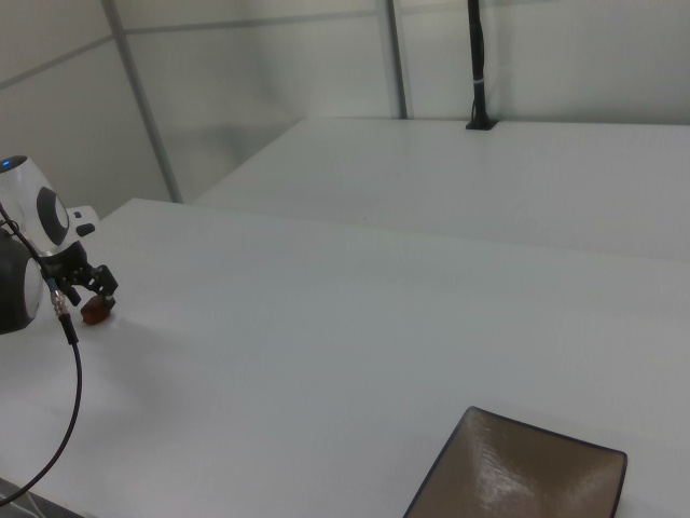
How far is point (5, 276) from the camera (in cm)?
69.4
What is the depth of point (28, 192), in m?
1.08
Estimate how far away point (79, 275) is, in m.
1.27
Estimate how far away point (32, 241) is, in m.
1.06
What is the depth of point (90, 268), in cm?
126.7
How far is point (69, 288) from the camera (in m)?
1.33
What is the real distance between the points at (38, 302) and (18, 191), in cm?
42.1
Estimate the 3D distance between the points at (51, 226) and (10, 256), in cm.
38.3
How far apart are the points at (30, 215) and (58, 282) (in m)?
0.31
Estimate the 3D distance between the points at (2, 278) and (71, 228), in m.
0.53
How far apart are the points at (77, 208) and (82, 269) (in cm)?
11.6
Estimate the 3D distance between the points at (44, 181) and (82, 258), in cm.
17.0
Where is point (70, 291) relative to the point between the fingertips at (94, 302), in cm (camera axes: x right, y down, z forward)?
-4.5, -2.3, -1.0
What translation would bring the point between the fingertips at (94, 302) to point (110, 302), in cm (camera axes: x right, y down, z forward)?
4.3, -0.2, -2.8
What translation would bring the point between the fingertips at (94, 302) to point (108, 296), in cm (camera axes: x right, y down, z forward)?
4.4, -1.6, -4.2
